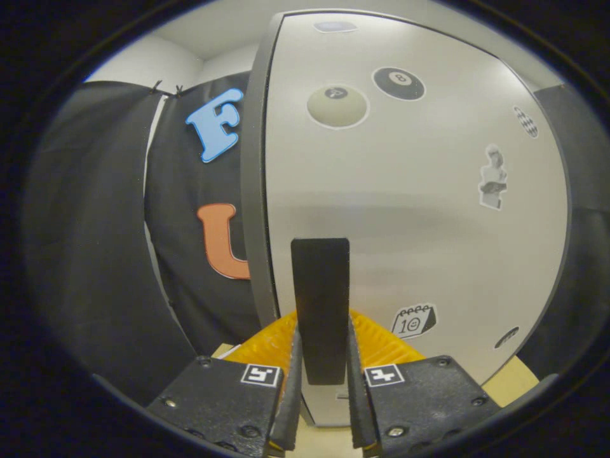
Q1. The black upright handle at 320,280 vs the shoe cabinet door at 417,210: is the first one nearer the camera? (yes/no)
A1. Yes.

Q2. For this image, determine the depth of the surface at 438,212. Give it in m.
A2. 0.134 meters, roughly.

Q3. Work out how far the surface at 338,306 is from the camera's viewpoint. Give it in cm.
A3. It's roughly 10.8 centimeters from the lens.

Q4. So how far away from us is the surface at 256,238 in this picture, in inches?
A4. Depth: 6.2 inches.

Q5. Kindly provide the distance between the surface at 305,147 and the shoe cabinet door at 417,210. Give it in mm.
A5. It's about 100 millimeters.

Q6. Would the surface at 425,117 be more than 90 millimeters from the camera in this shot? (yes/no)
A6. Yes.

